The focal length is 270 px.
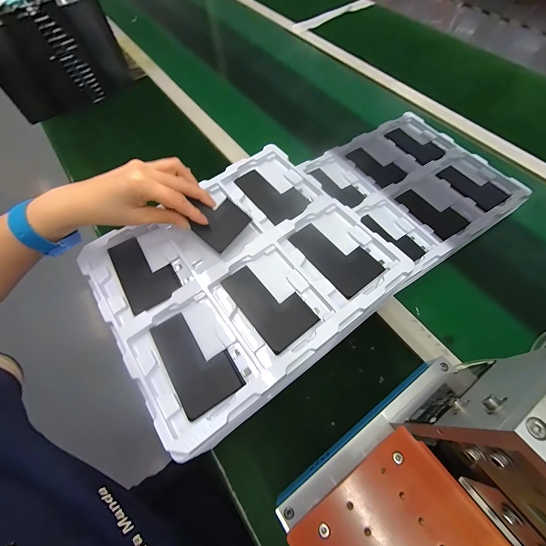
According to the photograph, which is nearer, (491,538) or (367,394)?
(491,538)

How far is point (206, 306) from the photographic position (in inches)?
12.26

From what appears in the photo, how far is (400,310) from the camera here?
41.0 centimetres

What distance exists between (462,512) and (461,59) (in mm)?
886

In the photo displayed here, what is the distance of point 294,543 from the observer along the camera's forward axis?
217mm

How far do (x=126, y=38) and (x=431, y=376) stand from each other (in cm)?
113.5

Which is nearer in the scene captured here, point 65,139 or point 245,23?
point 65,139

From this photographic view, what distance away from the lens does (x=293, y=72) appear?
70.8 centimetres

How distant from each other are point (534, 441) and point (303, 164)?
0.472 m

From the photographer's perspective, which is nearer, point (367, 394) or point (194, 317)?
point (194, 317)

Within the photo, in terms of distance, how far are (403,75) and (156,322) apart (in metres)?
0.858

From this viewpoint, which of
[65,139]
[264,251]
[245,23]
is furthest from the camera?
[245,23]

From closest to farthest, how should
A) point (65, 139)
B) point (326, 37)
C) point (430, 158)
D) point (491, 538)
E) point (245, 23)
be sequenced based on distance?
point (491, 538)
point (430, 158)
point (65, 139)
point (326, 37)
point (245, 23)

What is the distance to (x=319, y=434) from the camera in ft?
1.147

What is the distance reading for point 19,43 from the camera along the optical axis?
567mm

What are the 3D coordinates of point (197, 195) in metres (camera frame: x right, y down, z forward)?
(-0.089, -0.091, 0.320)

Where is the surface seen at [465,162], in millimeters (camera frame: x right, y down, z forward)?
(352, -202, 499)

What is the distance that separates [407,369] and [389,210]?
25.2 cm

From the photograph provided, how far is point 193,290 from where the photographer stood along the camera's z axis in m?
0.316

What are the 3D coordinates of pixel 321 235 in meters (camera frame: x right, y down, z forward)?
(0.062, -0.048, 0.348)

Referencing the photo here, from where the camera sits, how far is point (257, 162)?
0.412 metres

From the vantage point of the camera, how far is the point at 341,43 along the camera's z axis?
798mm

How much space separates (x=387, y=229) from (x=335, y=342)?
7.92 inches
